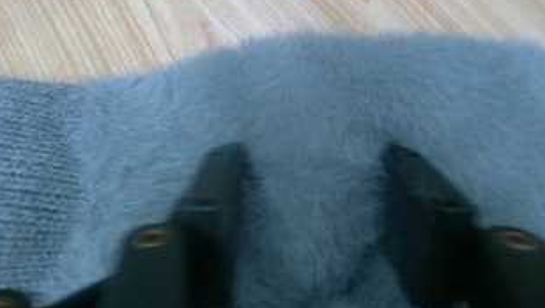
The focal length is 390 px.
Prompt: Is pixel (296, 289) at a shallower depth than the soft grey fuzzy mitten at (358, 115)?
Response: Yes

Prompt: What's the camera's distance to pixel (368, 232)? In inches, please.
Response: 3.8 inches

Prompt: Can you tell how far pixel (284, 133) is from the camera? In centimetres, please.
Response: 10.6 centimetres

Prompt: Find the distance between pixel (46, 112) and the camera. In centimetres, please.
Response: 10.5 centimetres

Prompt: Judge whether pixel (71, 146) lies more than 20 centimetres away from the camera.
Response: No

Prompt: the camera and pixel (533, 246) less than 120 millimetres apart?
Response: Yes

